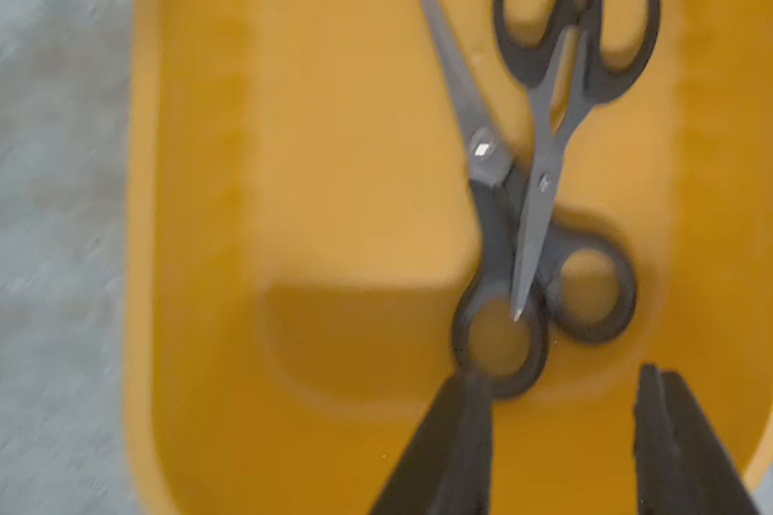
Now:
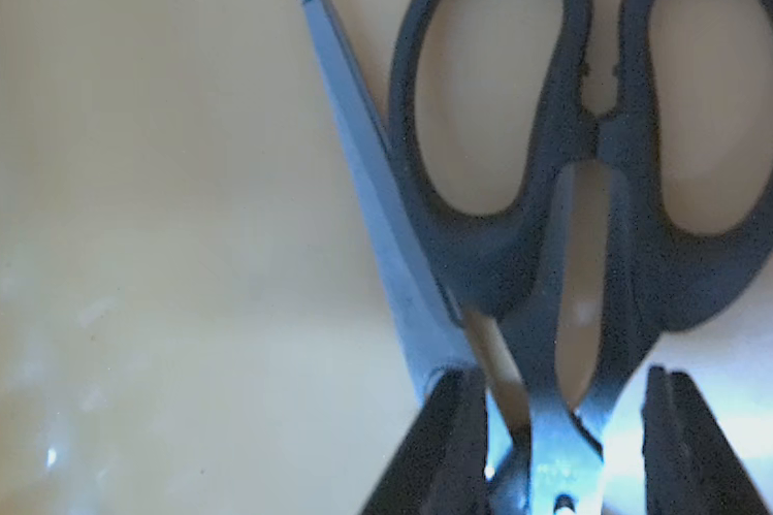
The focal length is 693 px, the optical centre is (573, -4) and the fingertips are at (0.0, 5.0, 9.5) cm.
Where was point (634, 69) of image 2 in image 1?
out of view
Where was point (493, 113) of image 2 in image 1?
[537, 2]
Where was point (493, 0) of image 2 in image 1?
out of view
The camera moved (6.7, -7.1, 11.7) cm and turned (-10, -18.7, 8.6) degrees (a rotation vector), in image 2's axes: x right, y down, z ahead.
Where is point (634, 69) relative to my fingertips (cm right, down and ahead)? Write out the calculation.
Same point in image 1: out of view, so can't triangulate
Depth ≈ 9.9 cm
Right of the camera = (x - centre x) * depth / focal length = (634 - 573) * 9.9 / 693 = 0.9 cm
Down from the camera = (y - centre y) * depth / focal length = (69 - (-4)) * 9.9 / 693 = 1.0 cm
From the fingertips = (right, down, depth) - fingertips = (0.9, 1.0, 9.9) - (0.0, 5.0, 9.5) = (0.9, -4.0, 0.4) cm
If I closed now, would that point be between the fingertips? no
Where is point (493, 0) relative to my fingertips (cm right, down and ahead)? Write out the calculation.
Same point in image 1: out of view, so can't triangulate
Depth ≈ 10.2 cm
Right of the camera = (x - centre x) * depth / focal length = (493 - 573) * 10.2 / 693 = -1.2 cm
Down from the camera = (y - centre y) * depth / focal length = (0 - (-4)) * 10.2 / 693 = 0.1 cm
From the fingertips = (right, down, depth) - fingertips = (-1.2, 0.1, 10.2) - (0.0, 5.0, 9.5) = (-1.2, -4.9, 0.7) cm
If I closed now, would that point be between the fingertips? no
